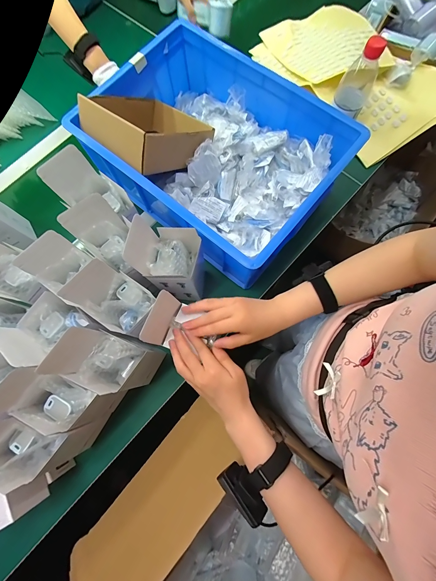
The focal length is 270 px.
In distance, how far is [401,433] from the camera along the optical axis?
0.623 feet

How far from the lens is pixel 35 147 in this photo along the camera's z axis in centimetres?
66.2

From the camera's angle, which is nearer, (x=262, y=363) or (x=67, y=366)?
(x=67, y=366)

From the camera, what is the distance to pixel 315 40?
2.113 feet

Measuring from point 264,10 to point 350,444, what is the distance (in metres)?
1.29

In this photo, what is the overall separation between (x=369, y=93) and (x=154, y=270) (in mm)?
630

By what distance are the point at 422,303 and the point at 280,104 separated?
19.81 inches

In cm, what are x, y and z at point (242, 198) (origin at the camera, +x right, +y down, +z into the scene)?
(5.4, -20.5, 59.3)

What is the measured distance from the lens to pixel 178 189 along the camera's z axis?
552mm

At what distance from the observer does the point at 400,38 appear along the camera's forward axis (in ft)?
2.14

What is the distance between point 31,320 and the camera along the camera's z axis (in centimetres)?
39.5

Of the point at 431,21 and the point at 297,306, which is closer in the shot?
the point at 297,306

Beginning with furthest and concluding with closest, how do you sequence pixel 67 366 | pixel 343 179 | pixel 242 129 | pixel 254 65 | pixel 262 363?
pixel 262 363 > pixel 343 179 > pixel 242 129 > pixel 254 65 > pixel 67 366

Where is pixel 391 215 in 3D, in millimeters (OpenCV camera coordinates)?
(778, -336, 1194)

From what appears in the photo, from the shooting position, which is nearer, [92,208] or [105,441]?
[92,208]

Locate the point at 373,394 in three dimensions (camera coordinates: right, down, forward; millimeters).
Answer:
(131, 87, 223)

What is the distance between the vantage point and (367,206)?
47.51 inches

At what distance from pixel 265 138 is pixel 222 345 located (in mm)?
446

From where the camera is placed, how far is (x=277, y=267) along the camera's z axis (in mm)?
686

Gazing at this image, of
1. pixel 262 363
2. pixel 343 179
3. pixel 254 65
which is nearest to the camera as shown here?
pixel 254 65

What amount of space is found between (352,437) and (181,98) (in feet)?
2.50

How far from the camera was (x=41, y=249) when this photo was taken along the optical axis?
1.190ft

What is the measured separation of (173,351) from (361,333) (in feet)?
0.82
